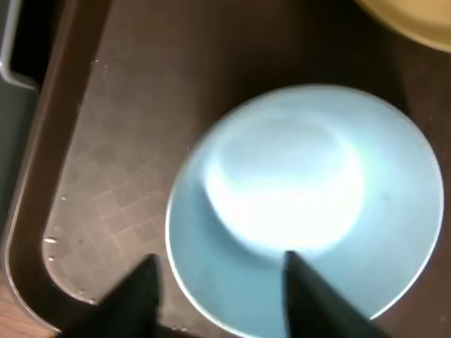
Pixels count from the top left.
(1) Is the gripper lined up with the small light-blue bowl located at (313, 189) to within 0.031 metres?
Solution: No.
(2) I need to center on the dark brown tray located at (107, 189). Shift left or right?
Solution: Left.
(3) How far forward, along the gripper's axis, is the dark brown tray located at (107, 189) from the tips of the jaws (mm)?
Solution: 80 millimetres.
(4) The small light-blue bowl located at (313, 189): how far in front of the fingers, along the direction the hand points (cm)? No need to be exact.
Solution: 8 centimetres.
